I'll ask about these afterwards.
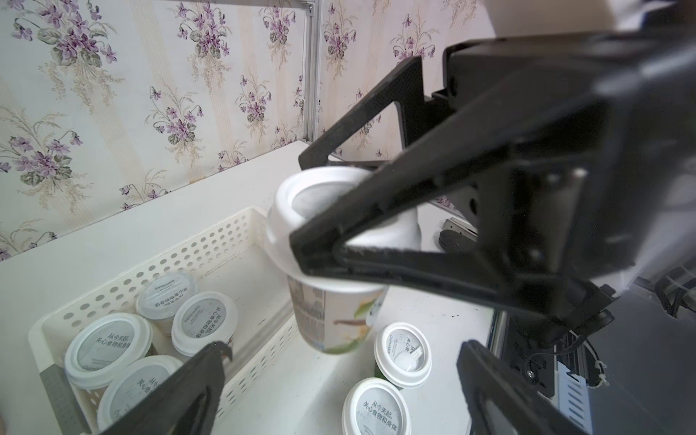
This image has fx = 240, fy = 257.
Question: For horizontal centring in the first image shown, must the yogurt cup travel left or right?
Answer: right

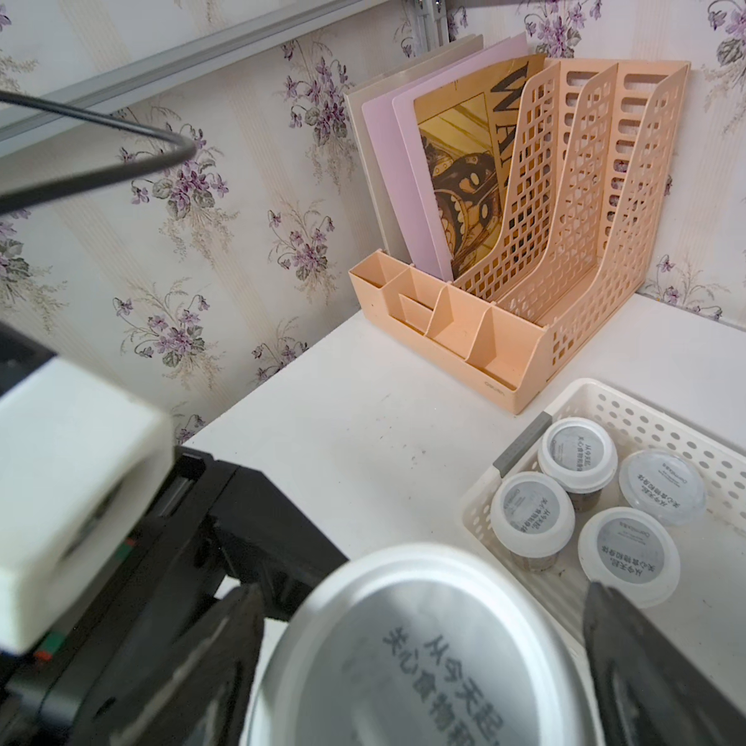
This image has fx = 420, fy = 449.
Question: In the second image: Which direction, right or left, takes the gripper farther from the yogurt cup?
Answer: left

